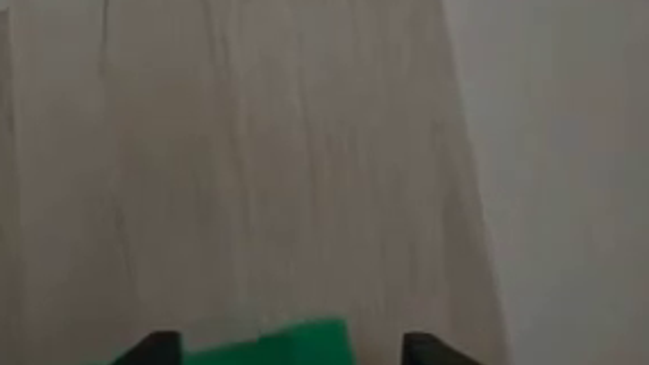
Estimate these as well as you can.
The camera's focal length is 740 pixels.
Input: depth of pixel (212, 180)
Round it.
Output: 14 cm
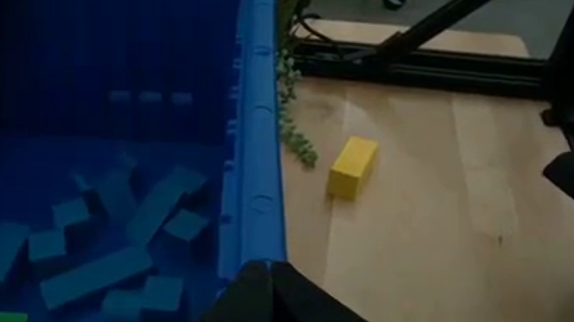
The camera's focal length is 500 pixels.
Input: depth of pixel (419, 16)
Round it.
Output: 264 cm
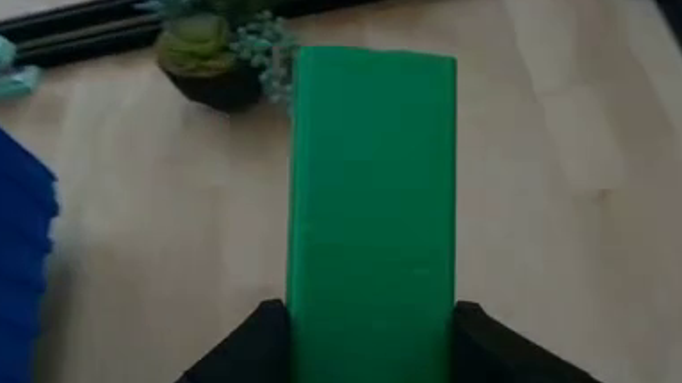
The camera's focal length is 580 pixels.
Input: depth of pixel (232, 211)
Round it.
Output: 46 cm
